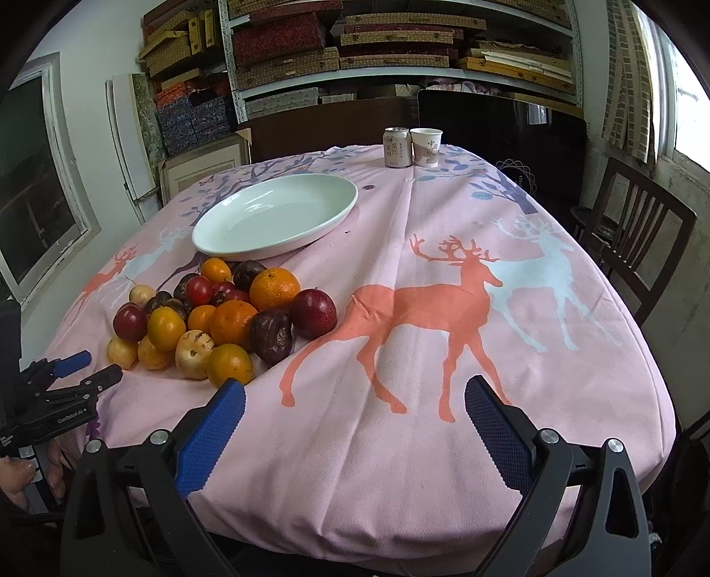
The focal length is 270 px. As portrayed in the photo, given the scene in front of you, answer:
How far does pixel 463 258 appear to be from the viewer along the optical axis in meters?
0.279

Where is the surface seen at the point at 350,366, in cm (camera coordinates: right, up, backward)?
(-0.4, -4.6, -19.2)

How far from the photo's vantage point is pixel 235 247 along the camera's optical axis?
13.69 inches

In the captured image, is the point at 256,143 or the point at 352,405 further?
the point at 256,143

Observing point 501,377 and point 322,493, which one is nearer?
point 322,493

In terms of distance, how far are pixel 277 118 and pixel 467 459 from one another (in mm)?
1507

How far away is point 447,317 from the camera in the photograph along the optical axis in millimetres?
219

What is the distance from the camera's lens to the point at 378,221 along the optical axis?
0.363 metres

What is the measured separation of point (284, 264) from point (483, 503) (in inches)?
11.59

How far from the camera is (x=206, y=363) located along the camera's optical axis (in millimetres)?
190

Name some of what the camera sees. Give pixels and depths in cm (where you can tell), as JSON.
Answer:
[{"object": "wooden chair", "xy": [639, 248]}, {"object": "drink can", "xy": [397, 147], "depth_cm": 52.4}, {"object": "empty white oval plate", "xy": [275, 215], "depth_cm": 40.8}, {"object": "paper cup", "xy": [426, 146], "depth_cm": 50.8}]

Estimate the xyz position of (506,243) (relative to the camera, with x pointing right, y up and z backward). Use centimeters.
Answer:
(18.3, 7.2, -29.4)

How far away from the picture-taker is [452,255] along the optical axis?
28.6cm

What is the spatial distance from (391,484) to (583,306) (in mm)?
238

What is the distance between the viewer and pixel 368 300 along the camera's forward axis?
0.240m

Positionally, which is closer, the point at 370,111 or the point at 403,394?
the point at 403,394

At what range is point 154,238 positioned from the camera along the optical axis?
0.430m

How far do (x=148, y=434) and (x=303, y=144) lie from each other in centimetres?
139.3
